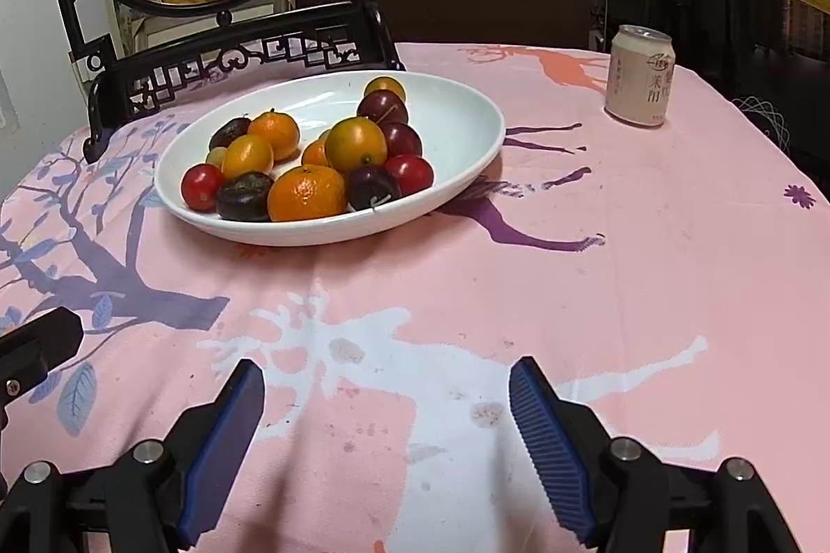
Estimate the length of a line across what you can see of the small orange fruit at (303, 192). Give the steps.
Real size ≈ 4.3 cm
Opposite edges: (268, 195), (345, 189)
Size in pixels = √((345 − 268)² + (195 − 189)²) = 77 px
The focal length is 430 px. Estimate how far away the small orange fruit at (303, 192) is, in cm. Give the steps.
Distance = focal length × real size ÷ size in pixels = 430 × 4.3 ÷ 77 = 24.0 cm
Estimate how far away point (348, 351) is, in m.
0.189
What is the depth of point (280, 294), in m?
0.218
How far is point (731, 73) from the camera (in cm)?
78.9
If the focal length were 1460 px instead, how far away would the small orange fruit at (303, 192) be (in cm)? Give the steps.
Distance = focal length × real size ÷ size in pixels = 1460 × 4.3 ÷ 77 = 81.5 cm
